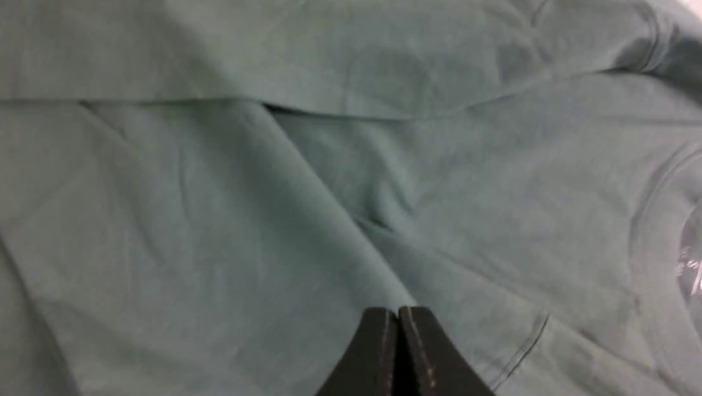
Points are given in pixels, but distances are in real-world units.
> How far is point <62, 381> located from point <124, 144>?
About 11.8 centimetres, straight-line.
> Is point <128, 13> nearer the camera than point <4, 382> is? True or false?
False
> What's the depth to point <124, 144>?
Estimated at 30.7 centimetres.
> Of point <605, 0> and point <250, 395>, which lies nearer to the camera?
Point <250, 395>.
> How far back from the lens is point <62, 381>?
Close to 27.7 centimetres.
